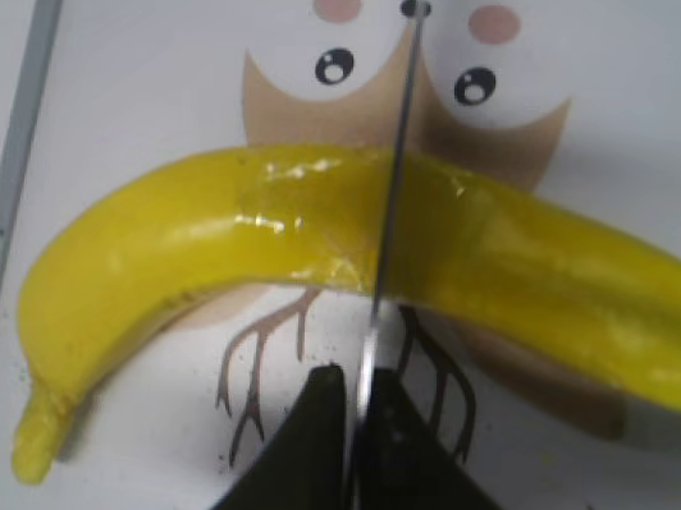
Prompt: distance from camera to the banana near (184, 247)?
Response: 15.0cm

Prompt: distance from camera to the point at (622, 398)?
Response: 16.4cm

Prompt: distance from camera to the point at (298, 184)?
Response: 14.5cm

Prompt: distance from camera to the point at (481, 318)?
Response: 14.2cm

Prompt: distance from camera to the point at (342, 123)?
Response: 17.9cm

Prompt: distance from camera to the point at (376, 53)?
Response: 17.9cm

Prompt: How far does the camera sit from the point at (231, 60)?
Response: 18.5cm

